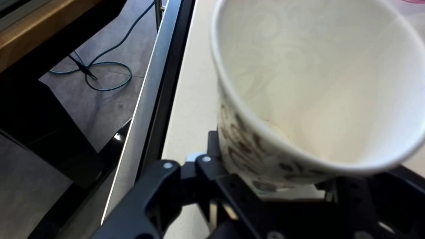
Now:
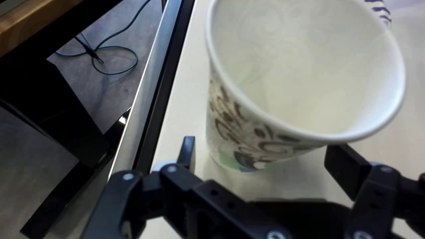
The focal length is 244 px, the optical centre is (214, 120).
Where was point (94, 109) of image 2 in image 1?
[88, 127]
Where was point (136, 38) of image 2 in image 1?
[130, 53]
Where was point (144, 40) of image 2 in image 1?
[138, 55]
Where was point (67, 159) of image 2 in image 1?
[60, 180]
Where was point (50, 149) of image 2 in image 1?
[42, 170]
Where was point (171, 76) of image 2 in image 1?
[170, 94]
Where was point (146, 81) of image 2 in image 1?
[144, 100]
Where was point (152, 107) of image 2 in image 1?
[151, 128]
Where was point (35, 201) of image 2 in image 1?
[27, 227]
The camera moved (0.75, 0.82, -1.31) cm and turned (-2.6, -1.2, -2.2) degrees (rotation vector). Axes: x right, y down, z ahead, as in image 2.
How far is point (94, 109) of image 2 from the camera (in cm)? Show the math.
In image 1: (88, 127)
Lens distortion: small
With the camera's turn undone = (88, 127) rotated by (2.6, 1.2, 2.2) degrees = (94, 111)
Disparity in y = 111 - 109 = 2 px, too small to triangulate
Depth: about 106.1 cm
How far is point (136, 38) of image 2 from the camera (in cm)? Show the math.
In image 1: (130, 53)
Lens distortion: small
With the camera's turn undone = (130, 53) rotated by (2.6, 1.2, 2.2) degrees = (137, 38)
Disparity in x = 137 - 136 = 1 px, too small to triangulate
Depth: about 126.1 cm
